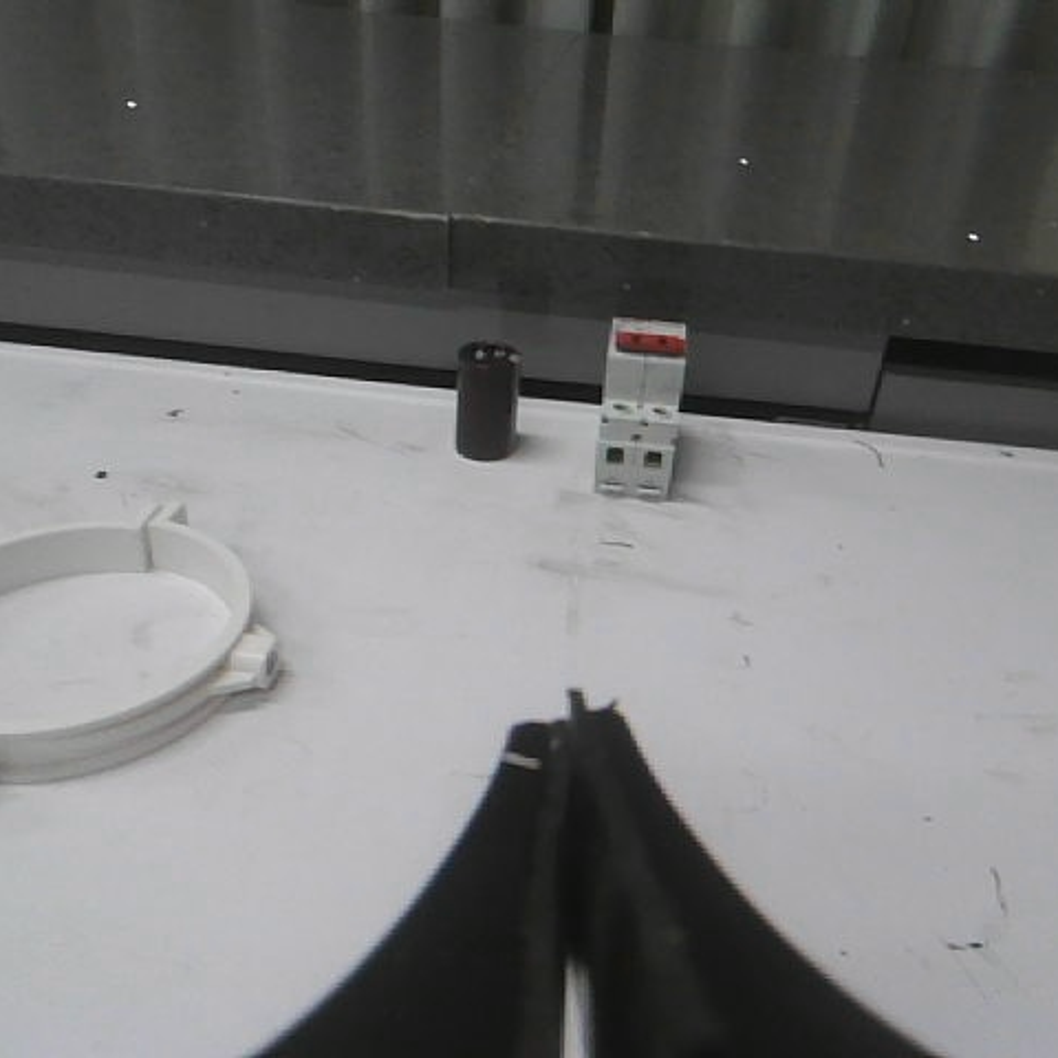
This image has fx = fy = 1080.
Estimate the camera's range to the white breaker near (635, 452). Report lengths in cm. Approximately 48.8 centimetres
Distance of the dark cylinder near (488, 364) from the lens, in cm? Approximately 49.9 centimetres
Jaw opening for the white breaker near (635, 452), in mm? Approximately 34 millimetres
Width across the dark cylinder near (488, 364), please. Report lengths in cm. Approximately 2.8 centimetres
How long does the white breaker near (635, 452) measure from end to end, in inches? Approximately 3.1 inches
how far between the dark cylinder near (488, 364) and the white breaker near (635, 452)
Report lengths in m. Approximately 0.079 metres
